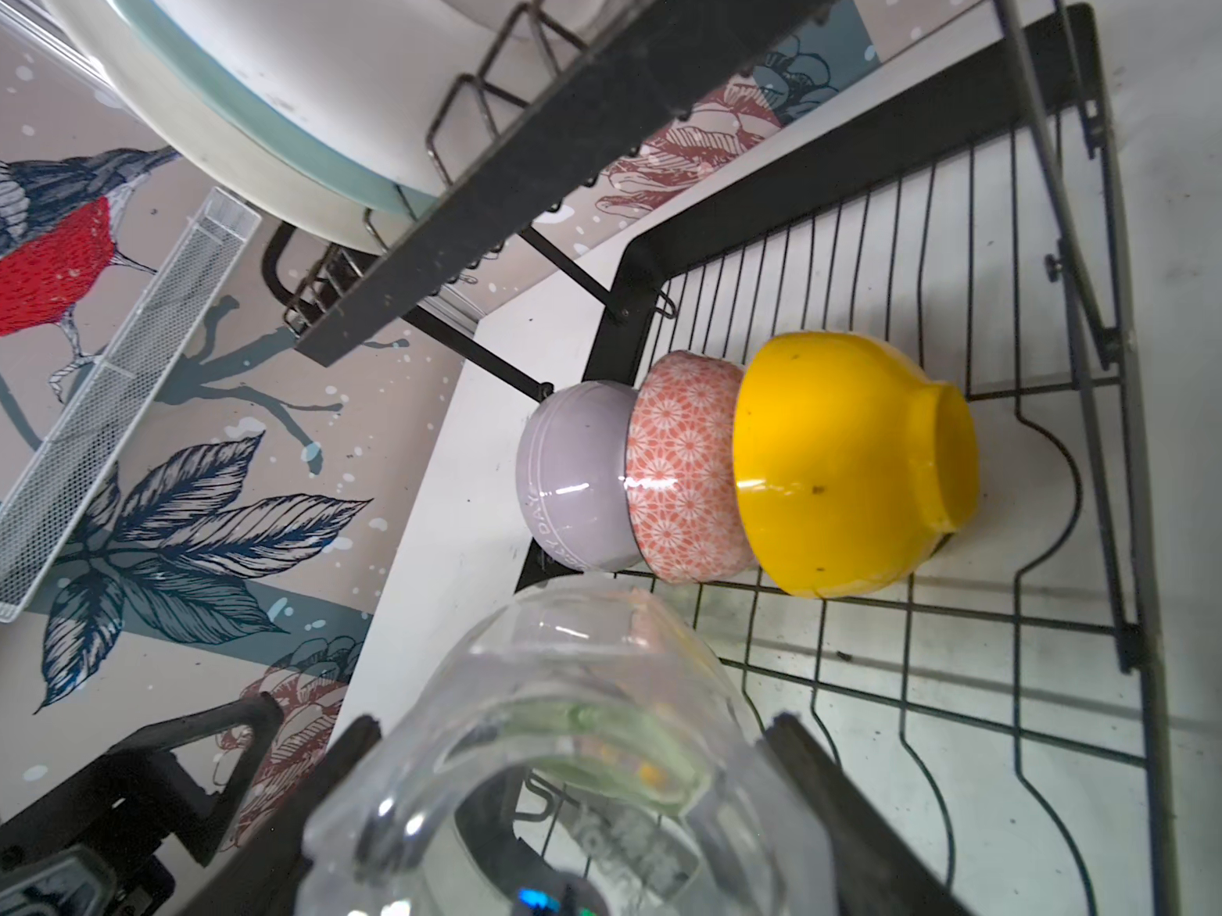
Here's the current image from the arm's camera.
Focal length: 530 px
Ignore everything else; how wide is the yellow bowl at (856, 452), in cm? It's about 9.0 cm across.
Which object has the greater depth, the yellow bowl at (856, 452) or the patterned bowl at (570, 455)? The patterned bowl is the more distant one.
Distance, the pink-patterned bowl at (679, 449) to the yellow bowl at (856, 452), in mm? The distance is about 71 mm.
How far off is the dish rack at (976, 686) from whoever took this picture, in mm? About 210 mm.
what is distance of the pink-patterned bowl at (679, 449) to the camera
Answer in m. About 0.232 m.
